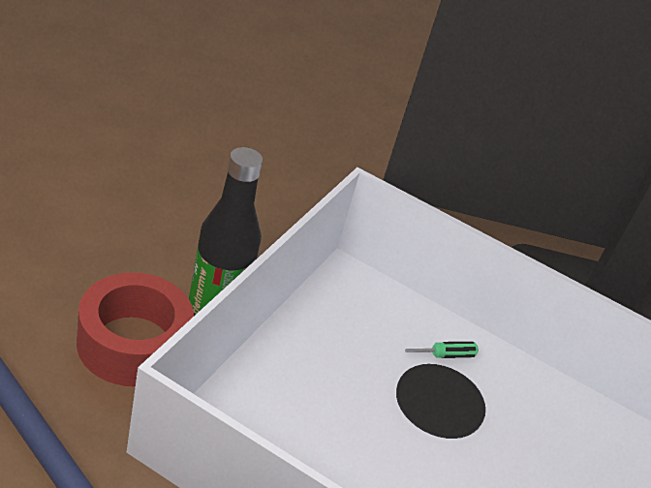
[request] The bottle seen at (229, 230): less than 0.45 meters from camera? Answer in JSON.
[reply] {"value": false}
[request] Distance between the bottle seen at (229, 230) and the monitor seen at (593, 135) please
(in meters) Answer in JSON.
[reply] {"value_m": 0.414}
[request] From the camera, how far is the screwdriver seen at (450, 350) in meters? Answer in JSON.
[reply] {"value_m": 1.055}
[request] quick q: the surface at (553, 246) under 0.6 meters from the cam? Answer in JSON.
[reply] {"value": false}
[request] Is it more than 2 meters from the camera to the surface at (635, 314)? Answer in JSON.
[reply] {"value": false}
